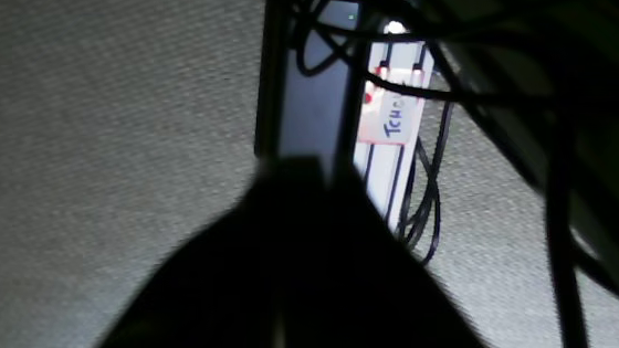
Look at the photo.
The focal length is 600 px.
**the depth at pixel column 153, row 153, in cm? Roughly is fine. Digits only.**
65

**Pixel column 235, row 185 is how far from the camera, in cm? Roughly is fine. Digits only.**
67

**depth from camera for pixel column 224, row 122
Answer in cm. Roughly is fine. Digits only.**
64

